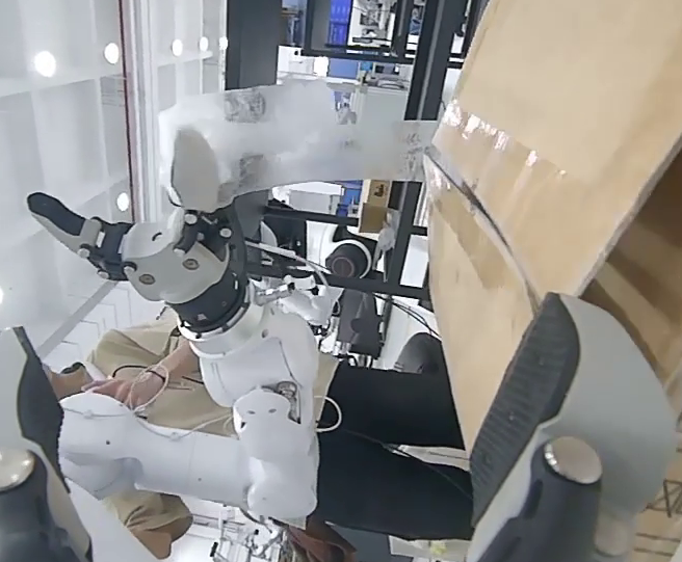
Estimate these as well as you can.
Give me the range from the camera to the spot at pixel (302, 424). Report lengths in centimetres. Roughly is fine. Roughly 49 centimetres
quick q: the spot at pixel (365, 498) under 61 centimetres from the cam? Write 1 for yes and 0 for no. 0
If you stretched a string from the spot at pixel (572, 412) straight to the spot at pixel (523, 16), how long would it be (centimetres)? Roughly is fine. Roughly 24 centimetres
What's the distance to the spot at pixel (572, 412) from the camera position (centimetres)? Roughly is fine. Roughly 8 centimetres
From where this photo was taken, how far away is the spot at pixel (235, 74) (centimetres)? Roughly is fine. Roughly 84 centimetres
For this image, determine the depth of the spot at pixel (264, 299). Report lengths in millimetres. Roughly 420 millimetres
